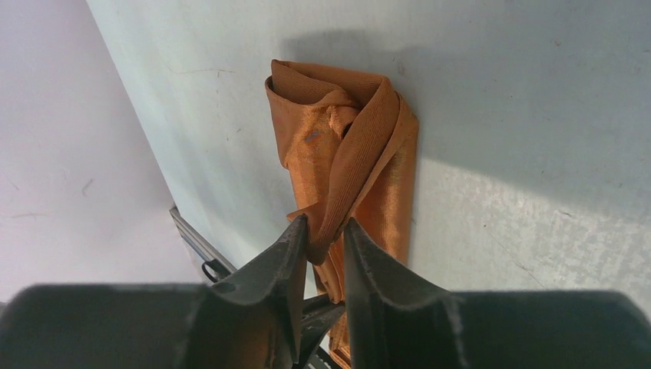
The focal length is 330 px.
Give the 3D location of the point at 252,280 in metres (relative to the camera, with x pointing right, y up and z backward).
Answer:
(-0.018, -0.023, -0.078)

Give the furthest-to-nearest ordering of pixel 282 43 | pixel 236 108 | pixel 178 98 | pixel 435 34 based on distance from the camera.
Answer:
pixel 178 98, pixel 236 108, pixel 282 43, pixel 435 34

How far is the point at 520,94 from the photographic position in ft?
0.362

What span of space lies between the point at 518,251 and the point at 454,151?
0.049m

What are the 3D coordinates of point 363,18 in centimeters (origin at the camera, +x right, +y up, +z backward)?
(1.5, 7.2, -14.4)

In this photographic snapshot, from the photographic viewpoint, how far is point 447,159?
14.3 centimetres

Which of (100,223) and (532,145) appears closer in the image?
(532,145)

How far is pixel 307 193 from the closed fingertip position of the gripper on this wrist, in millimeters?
37

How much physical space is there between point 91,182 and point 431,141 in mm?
673

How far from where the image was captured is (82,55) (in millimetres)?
542

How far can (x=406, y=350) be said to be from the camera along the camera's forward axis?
4.1 cm

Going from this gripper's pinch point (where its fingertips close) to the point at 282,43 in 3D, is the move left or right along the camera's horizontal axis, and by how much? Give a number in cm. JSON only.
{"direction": "left", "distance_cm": 2.5}

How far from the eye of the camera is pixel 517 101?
112mm

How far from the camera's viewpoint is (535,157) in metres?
0.116

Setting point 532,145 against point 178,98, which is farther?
point 178,98

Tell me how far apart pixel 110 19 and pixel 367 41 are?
441mm

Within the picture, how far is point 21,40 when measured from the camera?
0.490 metres

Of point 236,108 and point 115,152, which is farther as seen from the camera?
point 115,152

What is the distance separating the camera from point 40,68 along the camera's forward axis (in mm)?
513

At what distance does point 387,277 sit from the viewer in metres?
0.082

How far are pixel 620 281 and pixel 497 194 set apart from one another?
1.90 inches

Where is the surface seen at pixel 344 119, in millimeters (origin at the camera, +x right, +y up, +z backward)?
(7, 28, -145)

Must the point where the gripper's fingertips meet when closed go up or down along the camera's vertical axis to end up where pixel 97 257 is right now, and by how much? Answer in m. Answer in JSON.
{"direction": "down", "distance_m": 0.128}

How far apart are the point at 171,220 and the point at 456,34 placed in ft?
2.470

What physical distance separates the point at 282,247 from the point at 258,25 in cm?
15.4

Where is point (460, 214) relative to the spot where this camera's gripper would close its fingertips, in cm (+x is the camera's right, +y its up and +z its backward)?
(6.2, 0.3, -0.2)

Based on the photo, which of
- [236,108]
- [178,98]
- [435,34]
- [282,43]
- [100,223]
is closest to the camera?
[435,34]
